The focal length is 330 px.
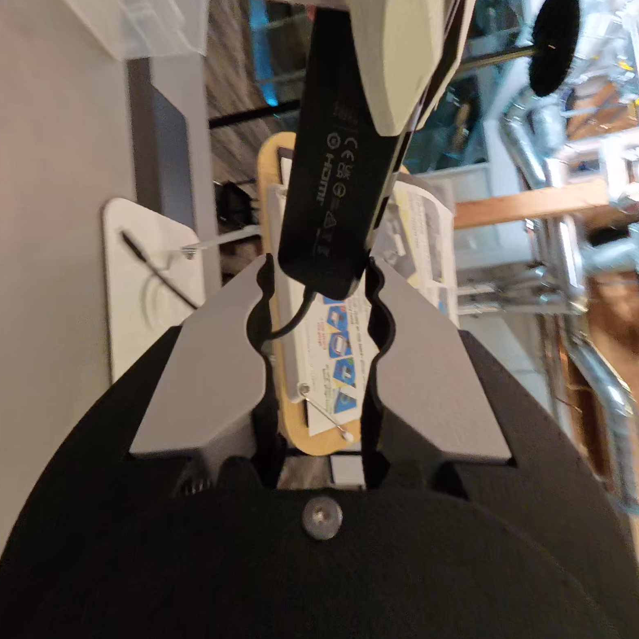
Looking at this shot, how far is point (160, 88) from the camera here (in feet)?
1.367

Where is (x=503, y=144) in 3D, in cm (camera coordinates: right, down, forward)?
(208.2, -199.1, 351.8)

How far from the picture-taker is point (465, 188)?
3.739m

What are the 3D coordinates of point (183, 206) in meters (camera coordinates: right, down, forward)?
(-0.192, -0.164, 0.453)

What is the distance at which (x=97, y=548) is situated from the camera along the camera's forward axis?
1.95 inches

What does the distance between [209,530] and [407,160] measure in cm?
528.7

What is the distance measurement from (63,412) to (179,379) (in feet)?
0.872

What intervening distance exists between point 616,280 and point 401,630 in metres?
4.224

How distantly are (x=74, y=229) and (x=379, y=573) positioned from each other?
349 millimetres

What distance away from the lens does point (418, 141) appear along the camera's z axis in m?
4.461

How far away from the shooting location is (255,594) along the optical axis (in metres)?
0.046

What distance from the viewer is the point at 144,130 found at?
1.255ft

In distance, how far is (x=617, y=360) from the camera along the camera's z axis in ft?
11.134

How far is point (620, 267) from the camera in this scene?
89.13 inches

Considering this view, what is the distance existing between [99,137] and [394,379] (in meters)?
0.393

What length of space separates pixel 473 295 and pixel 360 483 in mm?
2835

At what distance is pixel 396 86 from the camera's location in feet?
0.262

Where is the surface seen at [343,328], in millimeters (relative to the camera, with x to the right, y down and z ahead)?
(27, 7, 360)
